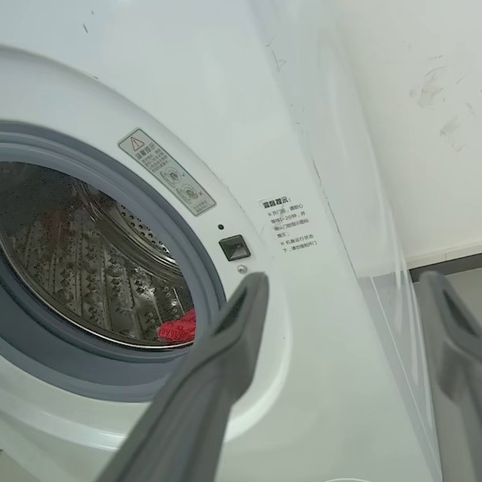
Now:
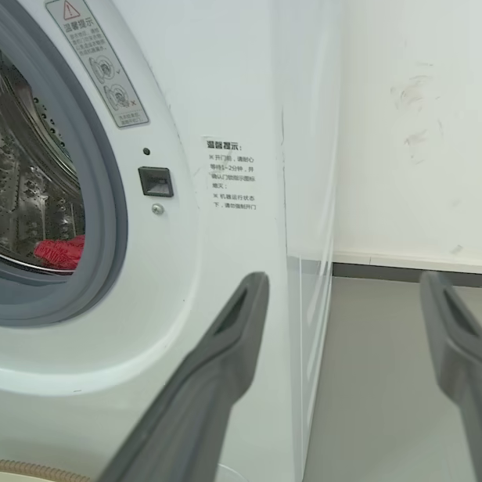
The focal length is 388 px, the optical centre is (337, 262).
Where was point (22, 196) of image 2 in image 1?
[135, 294]
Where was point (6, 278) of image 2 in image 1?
[143, 363]
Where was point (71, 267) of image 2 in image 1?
[190, 339]
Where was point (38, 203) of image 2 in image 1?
[149, 296]
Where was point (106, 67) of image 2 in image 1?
[173, 174]
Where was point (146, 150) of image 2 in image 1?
[220, 226]
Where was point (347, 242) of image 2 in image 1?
[417, 245]
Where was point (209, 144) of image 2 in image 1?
[265, 205]
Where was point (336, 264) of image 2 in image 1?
[412, 271]
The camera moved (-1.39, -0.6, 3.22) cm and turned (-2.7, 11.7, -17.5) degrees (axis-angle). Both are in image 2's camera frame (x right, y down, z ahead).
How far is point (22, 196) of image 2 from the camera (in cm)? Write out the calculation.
Same point in image 1: (135, 294)
Lens distortion: too large to triangulate
Depth by eye ≈ 63.7 cm
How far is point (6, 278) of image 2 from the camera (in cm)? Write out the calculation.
Same point in image 1: (143, 363)
Lens distortion: too large to triangulate
Depth by eye ≈ 44.1 cm
